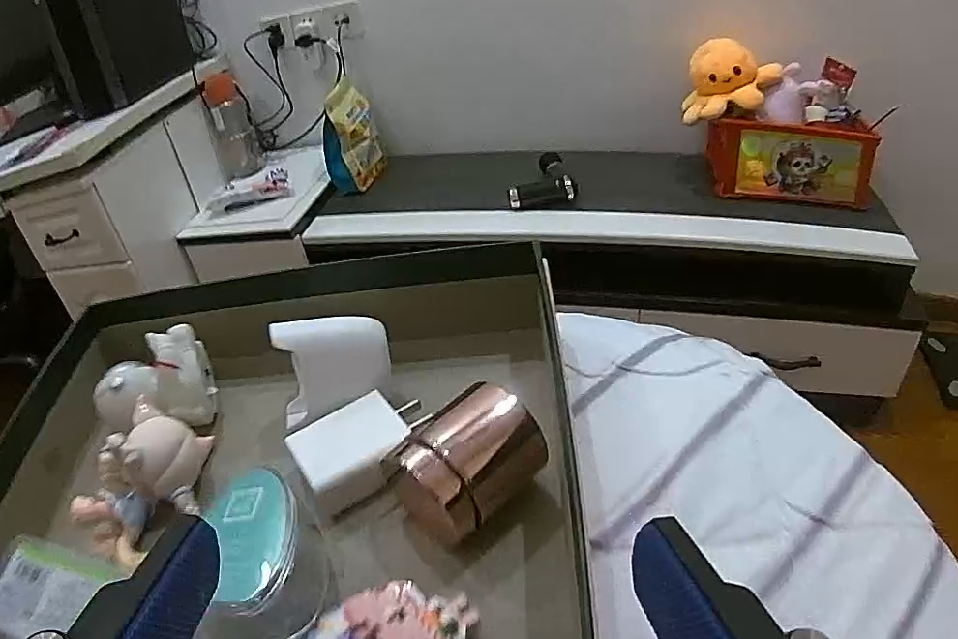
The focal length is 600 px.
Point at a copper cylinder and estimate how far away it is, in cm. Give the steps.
Pixel: (479, 452)
Edge pixels: (408, 513), (526, 409)
Apparent span = sqrt((526 - 408)**2 + (513 - 409)**2) = 157 px
Physical span ~ 6.0 cm
Distance from the camera = focal length * physical span / apparent span = 600 * 6.0 / 157 = 22.9 cm
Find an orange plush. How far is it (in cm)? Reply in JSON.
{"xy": [726, 76], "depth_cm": 85.9}
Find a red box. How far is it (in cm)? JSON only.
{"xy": [823, 164], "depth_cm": 86.1}
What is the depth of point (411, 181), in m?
1.22
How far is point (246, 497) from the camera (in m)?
0.22
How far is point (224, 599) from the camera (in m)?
0.19
